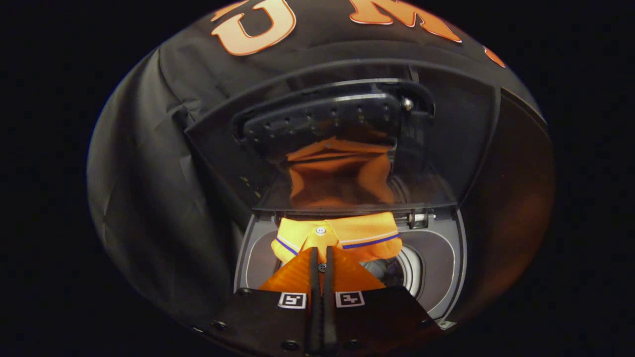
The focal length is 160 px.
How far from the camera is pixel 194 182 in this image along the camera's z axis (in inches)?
20.60

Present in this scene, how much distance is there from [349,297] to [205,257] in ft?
2.55

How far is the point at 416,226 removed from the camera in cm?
20.0

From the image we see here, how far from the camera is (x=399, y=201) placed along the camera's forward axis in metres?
0.19

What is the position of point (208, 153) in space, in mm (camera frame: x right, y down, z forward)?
(-164, -52, 188)

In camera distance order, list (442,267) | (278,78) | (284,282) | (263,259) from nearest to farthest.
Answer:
(284,282) < (278,78) < (442,267) < (263,259)

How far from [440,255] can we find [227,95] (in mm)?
821

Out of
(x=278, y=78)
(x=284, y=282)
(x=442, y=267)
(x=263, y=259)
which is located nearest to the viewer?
(x=284, y=282)

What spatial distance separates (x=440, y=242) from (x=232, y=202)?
0.86 m

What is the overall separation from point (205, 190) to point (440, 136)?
78.7cm

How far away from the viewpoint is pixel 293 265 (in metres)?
0.10

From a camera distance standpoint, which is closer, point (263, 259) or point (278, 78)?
point (278, 78)

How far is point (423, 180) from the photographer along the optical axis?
159 millimetres

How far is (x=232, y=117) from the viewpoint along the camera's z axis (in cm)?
13.9

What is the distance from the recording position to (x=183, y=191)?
19.16 inches

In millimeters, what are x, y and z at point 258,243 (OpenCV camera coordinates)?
(-119, 124, 267)

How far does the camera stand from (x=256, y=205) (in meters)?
0.27

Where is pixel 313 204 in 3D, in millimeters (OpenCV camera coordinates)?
(-13, 31, 231)

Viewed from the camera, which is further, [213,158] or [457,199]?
[213,158]

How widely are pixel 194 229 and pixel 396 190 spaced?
787 mm

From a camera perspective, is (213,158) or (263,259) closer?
(213,158)

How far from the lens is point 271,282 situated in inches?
3.15

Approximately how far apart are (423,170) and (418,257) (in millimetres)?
194
